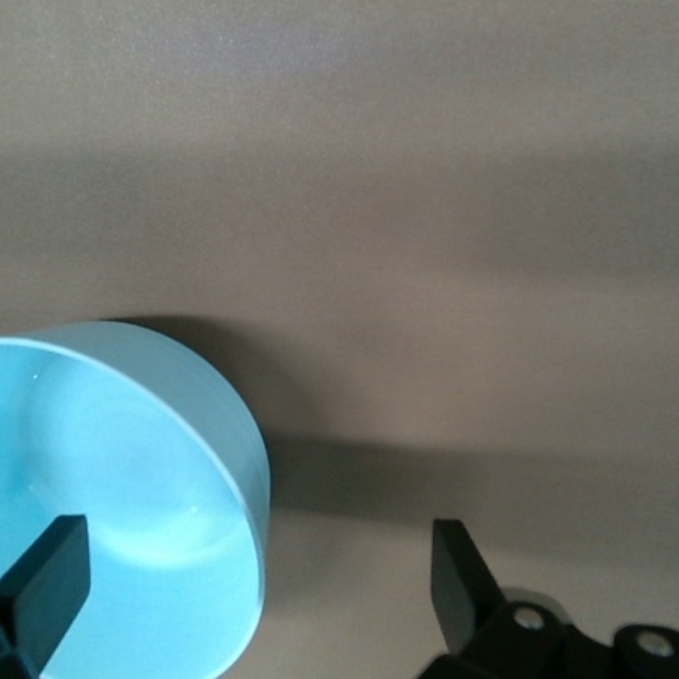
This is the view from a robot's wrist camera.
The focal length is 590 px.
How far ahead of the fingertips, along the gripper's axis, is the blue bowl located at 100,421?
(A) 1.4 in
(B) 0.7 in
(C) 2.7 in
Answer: A
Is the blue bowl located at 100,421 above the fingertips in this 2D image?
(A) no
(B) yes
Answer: B
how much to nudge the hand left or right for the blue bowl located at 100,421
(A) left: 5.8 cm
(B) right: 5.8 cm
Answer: A
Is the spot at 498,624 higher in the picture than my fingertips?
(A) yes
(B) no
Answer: B
